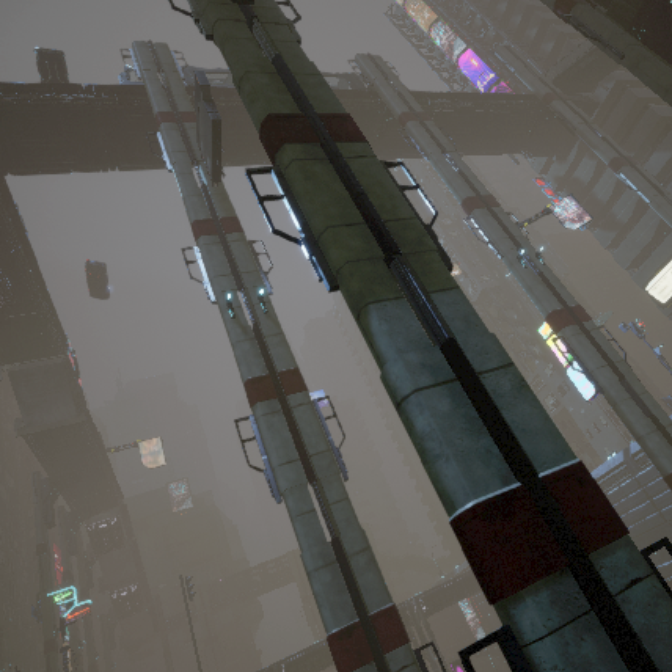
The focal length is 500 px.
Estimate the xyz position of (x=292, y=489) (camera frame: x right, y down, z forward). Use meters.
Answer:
(-1.35, 5.13, 16.93)

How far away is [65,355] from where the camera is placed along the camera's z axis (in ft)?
159

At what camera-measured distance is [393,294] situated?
8.49 metres

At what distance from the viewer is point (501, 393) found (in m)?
7.53

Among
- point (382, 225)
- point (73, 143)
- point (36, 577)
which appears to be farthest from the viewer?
point (36, 577)

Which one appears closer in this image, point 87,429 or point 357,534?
point 357,534

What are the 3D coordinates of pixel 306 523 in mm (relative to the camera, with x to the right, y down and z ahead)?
(-855, 6077, 16307)

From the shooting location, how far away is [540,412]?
24.4 feet

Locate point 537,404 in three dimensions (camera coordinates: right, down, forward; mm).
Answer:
(3148, 1058, 7513)

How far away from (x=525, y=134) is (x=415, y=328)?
44.2 metres

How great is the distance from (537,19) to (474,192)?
34439 mm

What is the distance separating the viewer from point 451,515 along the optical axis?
6677mm

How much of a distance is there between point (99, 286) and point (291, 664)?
38016 millimetres

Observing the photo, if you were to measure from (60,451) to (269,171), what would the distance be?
173ft

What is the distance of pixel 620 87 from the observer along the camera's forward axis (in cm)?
4486

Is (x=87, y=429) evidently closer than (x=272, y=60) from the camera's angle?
No

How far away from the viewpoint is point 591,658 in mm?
5425

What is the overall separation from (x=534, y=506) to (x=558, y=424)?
6237cm

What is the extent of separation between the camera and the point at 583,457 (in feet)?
200

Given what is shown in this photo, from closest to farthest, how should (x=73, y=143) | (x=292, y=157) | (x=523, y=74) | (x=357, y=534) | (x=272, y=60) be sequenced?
(x=292, y=157), (x=272, y=60), (x=357, y=534), (x=73, y=143), (x=523, y=74)

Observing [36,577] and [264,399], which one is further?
[36,577]

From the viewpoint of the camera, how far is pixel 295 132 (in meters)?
10.8

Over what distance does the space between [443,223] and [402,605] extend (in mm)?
51177
